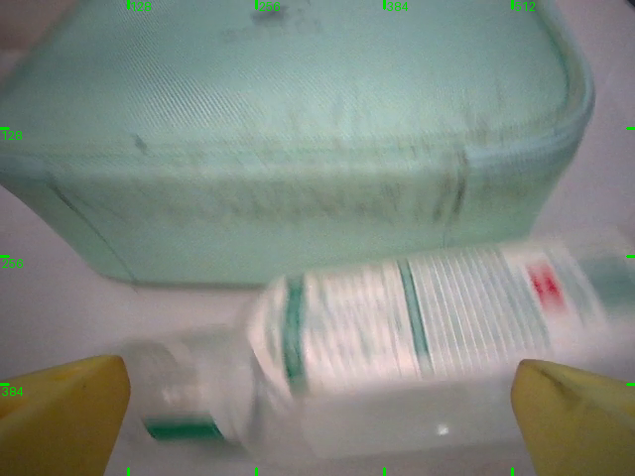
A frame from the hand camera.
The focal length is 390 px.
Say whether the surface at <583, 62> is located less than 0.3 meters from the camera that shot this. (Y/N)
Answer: Y
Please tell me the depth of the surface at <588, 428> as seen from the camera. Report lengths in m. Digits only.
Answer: 0.070
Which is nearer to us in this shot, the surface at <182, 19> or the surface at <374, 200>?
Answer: surface at <374, 200>
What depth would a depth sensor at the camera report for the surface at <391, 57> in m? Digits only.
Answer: 0.164
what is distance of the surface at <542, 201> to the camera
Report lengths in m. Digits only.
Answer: 0.148
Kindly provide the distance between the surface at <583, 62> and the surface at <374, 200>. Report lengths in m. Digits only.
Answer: 0.095
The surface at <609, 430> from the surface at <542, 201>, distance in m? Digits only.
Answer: 0.102
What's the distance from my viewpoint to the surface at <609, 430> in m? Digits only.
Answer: 0.065
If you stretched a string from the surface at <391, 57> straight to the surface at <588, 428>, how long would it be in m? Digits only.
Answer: 0.147
